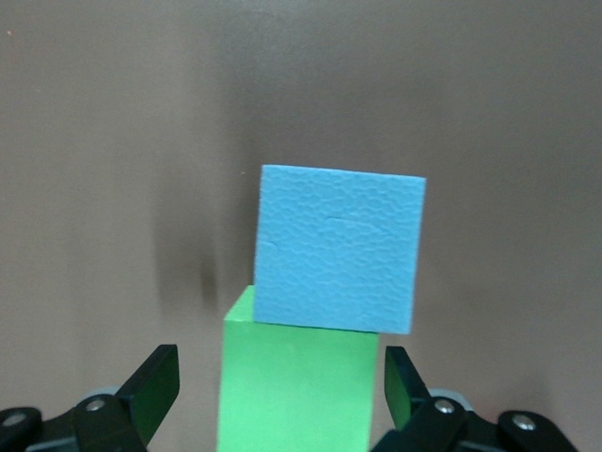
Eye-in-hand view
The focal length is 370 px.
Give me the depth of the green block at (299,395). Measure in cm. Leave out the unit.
14.1
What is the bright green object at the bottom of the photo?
It is a green block.
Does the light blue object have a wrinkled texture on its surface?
Yes, its surface looks slightly wrinkled.
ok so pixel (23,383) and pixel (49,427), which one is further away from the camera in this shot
pixel (23,383)
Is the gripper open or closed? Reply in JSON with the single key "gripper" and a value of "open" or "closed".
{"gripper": "open"}
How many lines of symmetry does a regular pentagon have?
A regular pentagon has five lines of symmetry.
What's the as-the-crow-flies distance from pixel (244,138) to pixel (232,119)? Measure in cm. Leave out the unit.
1.2
